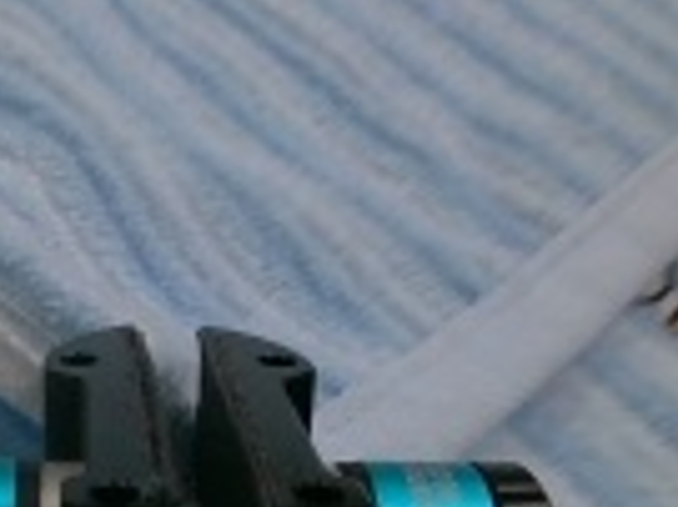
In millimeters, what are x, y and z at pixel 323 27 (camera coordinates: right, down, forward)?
(-4, -41, 212)

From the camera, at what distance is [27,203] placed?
0.142m

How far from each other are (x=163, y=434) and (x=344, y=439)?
49 millimetres

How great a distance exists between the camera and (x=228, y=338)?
10.7 cm

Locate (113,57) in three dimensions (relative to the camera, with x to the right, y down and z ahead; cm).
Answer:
(-3.8, -3.2, 18.1)

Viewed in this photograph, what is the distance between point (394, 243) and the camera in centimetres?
17.8

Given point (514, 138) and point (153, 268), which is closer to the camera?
point (153, 268)

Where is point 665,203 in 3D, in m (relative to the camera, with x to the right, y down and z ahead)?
(0.055, -0.008, 0.213)

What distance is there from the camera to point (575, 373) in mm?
176

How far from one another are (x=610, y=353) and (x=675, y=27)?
0.354 ft

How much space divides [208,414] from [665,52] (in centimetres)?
18.7

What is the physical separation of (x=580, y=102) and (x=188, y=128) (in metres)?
0.086

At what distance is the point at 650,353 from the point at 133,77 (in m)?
0.092

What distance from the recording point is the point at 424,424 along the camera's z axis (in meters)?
0.145

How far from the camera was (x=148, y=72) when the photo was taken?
0.597 feet

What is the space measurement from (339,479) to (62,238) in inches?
2.75

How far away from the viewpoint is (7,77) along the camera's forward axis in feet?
0.547

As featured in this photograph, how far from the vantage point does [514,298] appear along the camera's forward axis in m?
0.178

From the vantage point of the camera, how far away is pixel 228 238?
0.163 m
